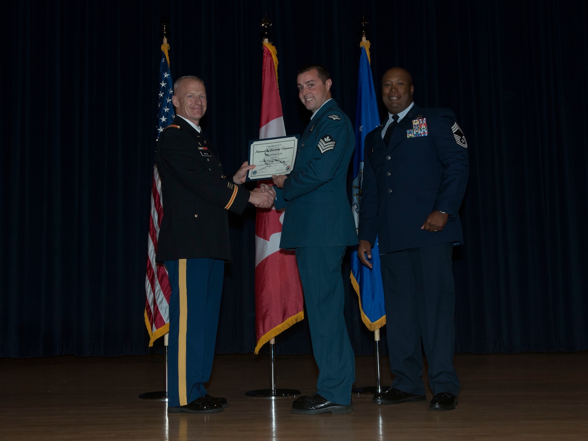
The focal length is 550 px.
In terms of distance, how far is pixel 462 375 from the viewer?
3733 mm

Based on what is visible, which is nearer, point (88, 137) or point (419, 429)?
point (419, 429)

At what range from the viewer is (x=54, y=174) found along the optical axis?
17.3 feet

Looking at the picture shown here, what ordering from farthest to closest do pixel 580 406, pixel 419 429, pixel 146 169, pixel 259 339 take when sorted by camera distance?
pixel 146 169 → pixel 259 339 → pixel 580 406 → pixel 419 429

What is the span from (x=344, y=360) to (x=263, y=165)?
3.56 feet

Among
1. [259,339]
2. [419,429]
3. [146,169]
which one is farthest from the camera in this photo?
[146,169]

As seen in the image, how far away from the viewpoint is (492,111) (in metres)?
5.33

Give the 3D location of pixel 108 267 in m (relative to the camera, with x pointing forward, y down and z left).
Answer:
(5.18, 0.44, 1.77)

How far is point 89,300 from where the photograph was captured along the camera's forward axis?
16.8ft

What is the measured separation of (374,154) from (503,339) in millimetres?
2939

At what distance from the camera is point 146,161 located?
5.28 meters

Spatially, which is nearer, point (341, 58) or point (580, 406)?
point (580, 406)

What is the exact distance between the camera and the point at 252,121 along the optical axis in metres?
5.34

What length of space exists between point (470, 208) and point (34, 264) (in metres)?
4.21

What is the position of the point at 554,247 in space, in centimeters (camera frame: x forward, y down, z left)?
(526, 26, -249)

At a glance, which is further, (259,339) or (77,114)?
(77,114)

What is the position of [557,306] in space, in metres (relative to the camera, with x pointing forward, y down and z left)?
(5.19, 0.82, -2.49)

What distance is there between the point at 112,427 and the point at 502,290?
391cm

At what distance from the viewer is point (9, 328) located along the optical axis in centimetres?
509

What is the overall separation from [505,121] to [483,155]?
0.42 m

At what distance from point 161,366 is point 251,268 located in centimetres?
121

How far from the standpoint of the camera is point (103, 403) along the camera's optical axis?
2952mm

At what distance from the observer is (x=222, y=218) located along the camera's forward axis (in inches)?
111
